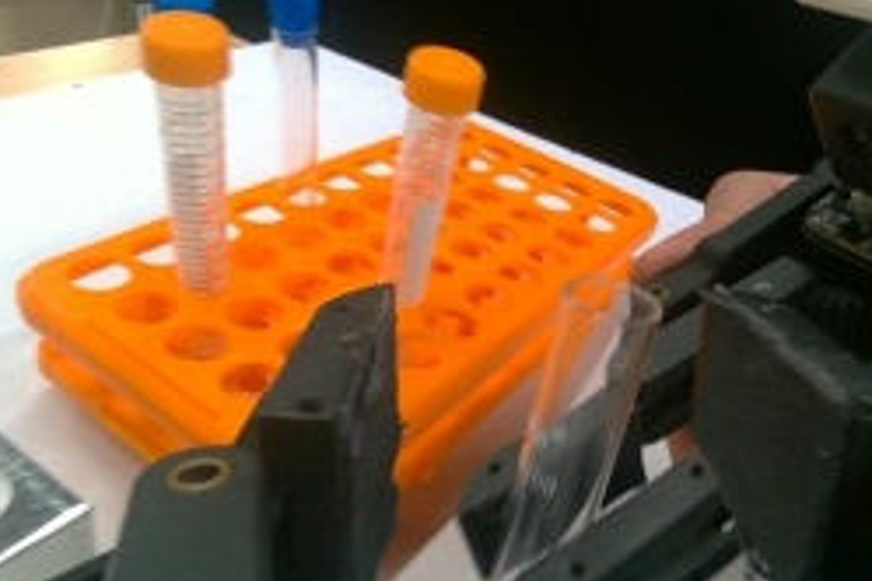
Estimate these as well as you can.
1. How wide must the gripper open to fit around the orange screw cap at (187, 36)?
~20 mm
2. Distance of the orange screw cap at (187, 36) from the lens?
~184 mm
